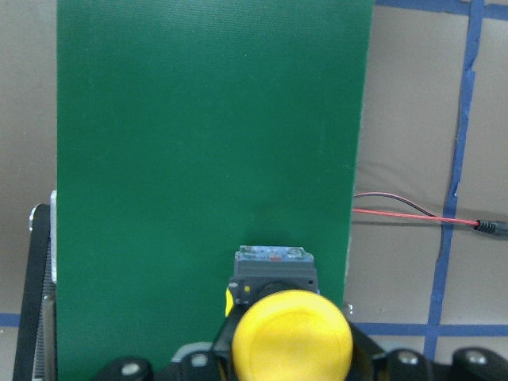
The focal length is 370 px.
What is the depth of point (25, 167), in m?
0.247
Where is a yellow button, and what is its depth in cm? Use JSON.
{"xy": [294, 336], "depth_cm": 12.7}
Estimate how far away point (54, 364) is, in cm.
19.4
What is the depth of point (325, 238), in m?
0.192
